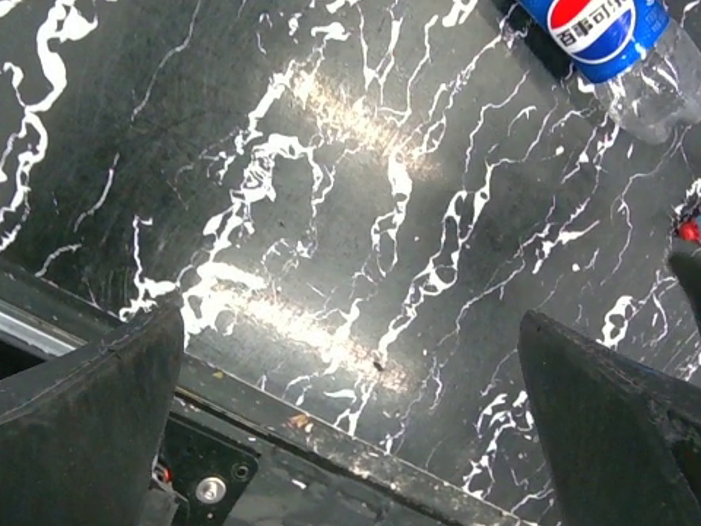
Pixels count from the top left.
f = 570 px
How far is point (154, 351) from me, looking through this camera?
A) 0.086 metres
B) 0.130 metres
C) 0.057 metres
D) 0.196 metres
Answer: B
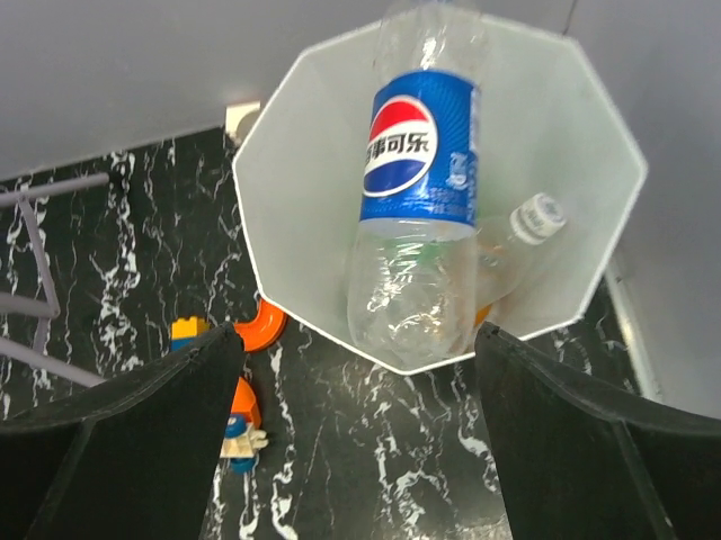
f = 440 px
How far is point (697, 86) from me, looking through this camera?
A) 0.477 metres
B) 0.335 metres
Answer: B
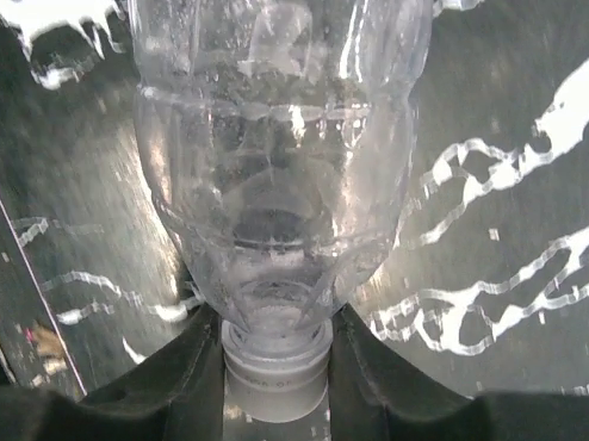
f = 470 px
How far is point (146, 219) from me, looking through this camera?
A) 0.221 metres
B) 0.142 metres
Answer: B
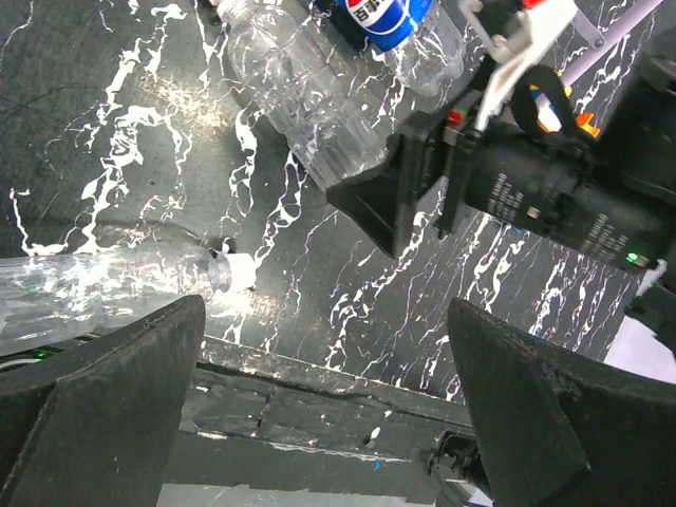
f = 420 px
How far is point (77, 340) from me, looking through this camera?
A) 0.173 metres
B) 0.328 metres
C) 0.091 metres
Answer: B
